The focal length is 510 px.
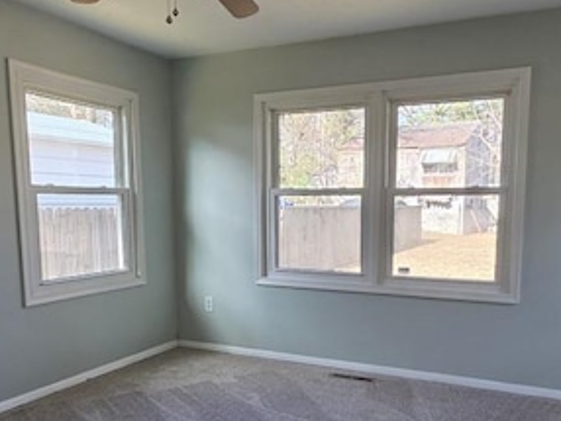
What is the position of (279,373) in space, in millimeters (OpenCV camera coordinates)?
(16, 1217, 3675)

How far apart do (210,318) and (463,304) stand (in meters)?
2.14

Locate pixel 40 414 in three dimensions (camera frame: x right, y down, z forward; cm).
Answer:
(-140, 122, 307)

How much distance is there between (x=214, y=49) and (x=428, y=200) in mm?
2020

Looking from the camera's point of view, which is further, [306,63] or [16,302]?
[306,63]

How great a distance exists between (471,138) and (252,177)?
66.4 inches

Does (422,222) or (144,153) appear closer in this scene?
(422,222)

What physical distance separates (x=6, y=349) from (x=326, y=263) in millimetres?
2158

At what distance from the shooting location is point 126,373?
382 centimetres

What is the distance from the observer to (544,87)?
3.07 metres

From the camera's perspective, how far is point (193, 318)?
4451 millimetres

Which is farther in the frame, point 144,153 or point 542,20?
point 144,153

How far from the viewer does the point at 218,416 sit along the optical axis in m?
2.94

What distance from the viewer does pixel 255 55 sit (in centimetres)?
410

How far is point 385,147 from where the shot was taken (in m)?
3.60

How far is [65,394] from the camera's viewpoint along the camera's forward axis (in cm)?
340

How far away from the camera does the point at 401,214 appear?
3.55 m

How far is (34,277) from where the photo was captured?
3.38 metres

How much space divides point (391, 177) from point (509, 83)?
0.96 metres

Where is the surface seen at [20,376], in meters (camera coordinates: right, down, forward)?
(-1.59, 1.06, 3.27)

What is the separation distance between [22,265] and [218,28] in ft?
6.48
